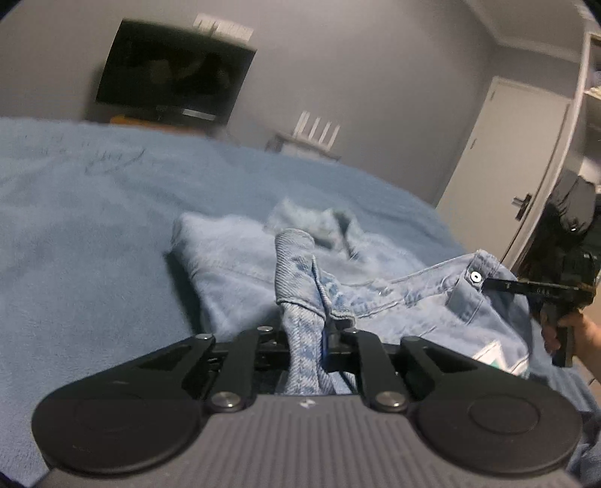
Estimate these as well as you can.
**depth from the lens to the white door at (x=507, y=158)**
222.0 centimeters

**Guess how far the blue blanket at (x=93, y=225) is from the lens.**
25.5 centimeters

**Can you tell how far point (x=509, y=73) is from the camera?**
203.1 centimeters

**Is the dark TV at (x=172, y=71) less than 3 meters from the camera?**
yep

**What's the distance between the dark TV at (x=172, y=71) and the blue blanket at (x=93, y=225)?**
149.8 centimeters

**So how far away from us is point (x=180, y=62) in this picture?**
122.5 centimeters

